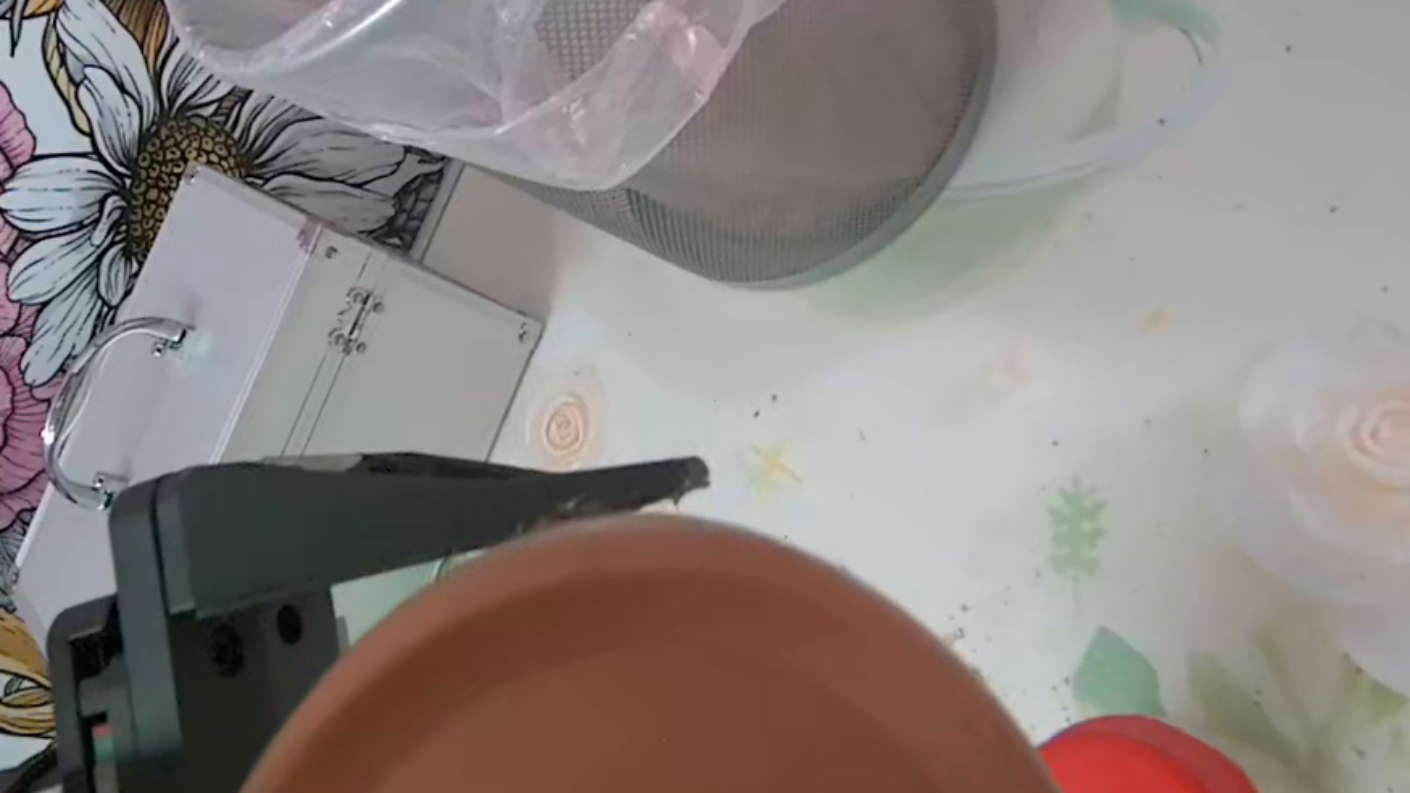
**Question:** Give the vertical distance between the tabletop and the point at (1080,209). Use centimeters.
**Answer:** 0.0 cm.

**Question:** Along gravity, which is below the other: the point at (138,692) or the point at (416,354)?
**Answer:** The point at (416,354).

